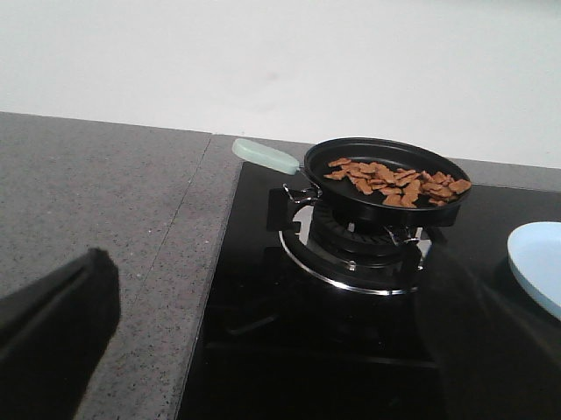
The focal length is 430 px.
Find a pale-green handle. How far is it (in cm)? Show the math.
Location: (258, 153)
Endpoints: (233, 145), (298, 167)
Apparent size = sqrt((298 - 233)^2 + (167 - 145)^2) = 69 px
True size: about 6.2 cm
Depth = focal length * true size / apparent size = 430 * 6.2 / 69 = 38.6 cm
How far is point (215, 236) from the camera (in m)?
0.463
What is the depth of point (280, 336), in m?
0.346
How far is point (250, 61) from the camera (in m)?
0.654
